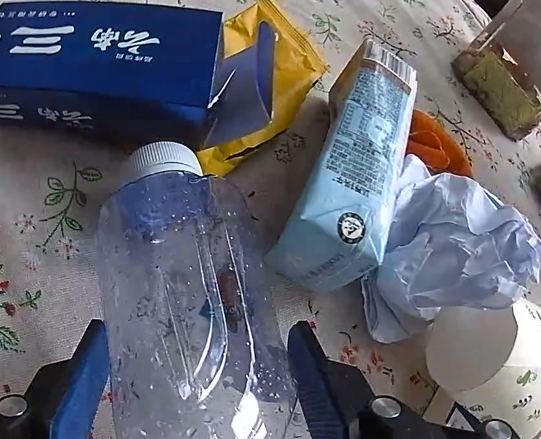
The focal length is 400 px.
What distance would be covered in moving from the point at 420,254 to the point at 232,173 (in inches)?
3.70

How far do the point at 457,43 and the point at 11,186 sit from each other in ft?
1.275

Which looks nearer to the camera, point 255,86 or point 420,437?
point 420,437

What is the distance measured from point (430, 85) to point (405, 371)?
0.212 m

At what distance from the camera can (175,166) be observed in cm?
13.2

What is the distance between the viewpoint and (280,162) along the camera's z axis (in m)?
0.202

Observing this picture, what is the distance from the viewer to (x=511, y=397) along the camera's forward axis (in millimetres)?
144

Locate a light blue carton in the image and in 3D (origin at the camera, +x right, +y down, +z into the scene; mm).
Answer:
[358,171], at (32, -17, 143)

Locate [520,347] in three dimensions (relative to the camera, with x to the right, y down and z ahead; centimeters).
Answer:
(11.0, 5.2, 14.1)

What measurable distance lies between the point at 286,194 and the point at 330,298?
0.054m

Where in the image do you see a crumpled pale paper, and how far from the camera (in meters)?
(454, 255), 0.152 meters

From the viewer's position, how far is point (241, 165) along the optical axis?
0.193m

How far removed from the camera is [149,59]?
0.444 feet

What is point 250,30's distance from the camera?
8.32 inches

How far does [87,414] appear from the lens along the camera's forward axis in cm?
7.9

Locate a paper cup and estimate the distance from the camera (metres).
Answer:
(500,366), 0.139 metres

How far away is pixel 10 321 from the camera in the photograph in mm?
127

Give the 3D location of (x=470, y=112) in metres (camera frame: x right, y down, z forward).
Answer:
(0.167, -0.087, 0.292)

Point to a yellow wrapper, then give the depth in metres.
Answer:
(286, 48), 0.215 metres

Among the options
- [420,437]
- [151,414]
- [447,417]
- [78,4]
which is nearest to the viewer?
[420,437]

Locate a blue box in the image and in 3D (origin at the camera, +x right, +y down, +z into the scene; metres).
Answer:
(91, 68), at (-0.064, -0.057, 0.129)

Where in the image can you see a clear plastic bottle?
(194,327)

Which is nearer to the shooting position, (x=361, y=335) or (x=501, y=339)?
(x=501, y=339)
